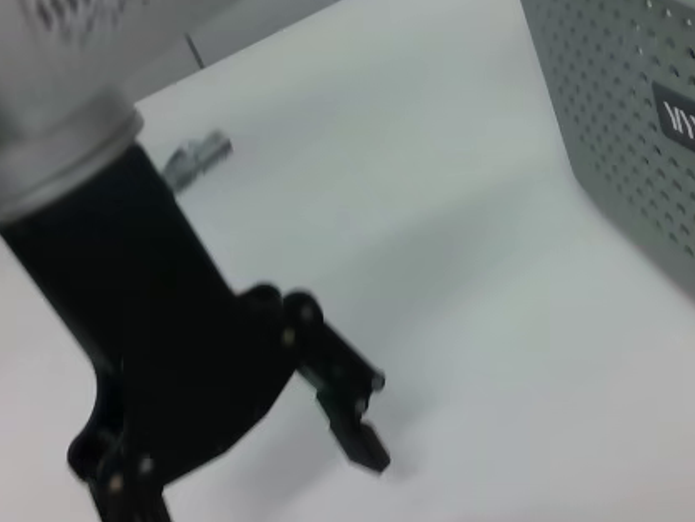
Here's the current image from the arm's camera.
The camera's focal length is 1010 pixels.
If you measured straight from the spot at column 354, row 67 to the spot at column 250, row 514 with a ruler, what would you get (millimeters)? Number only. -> 347
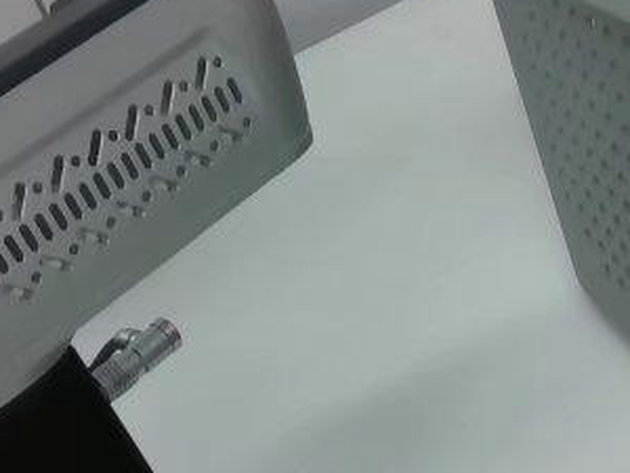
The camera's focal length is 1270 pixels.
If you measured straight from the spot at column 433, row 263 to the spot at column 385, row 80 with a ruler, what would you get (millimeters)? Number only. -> 188
